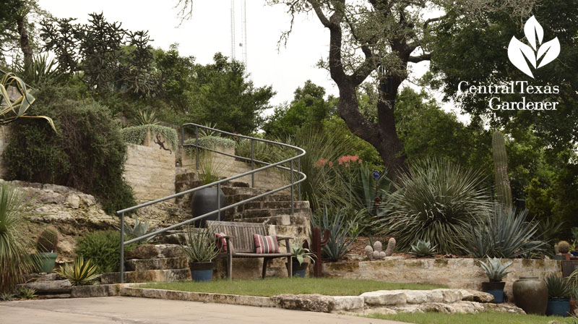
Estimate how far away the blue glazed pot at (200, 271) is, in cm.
768.0
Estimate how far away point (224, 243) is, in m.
8.062
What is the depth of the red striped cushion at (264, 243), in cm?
854.7
